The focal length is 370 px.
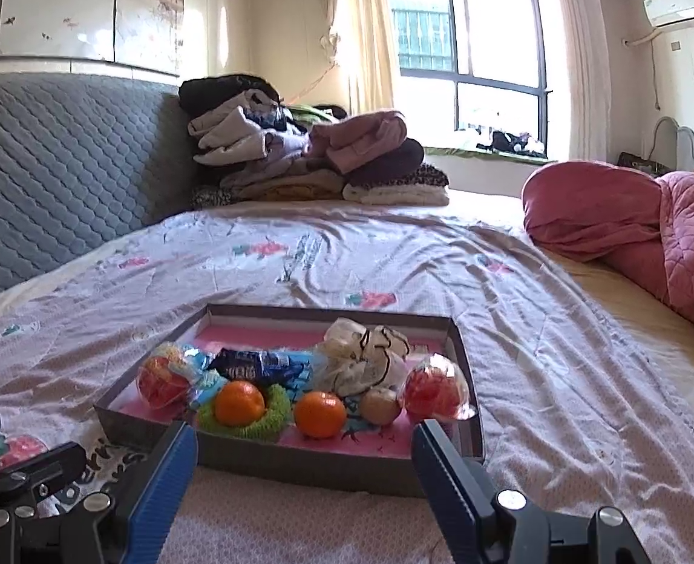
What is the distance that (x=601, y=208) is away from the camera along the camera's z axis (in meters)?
0.700

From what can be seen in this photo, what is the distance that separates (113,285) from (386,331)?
0.506 metres

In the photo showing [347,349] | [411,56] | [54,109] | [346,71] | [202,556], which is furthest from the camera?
[411,56]

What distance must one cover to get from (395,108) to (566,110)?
1.431 meters

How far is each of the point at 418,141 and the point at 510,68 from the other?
269.6 centimetres

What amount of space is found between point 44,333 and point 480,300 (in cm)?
64.1

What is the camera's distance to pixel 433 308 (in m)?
0.501

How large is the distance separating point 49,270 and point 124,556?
0.958 metres

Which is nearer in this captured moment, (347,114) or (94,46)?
(94,46)

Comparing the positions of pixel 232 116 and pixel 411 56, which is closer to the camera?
pixel 232 116

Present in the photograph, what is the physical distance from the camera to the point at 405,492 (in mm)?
216

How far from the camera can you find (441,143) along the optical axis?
2.910 meters

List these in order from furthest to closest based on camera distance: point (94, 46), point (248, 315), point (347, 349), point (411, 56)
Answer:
point (411, 56) → point (94, 46) → point (248, 315) → point (347, 349)

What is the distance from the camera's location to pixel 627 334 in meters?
0.428

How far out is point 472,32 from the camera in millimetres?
2899

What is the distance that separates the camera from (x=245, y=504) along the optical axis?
20.1 centimetres

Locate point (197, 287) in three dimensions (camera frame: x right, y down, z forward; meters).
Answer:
(-0.238, 0.005, 0.561)

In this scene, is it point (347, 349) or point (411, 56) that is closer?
point (347, 349)

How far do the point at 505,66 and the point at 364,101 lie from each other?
1709mm

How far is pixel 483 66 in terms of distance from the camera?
300.5 centimetres

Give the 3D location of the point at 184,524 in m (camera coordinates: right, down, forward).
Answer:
(-0.100, 0.150, 0.179)

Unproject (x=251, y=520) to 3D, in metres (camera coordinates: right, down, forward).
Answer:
(-0.057, 0.146, 0.189)

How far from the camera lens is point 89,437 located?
0.245 metres
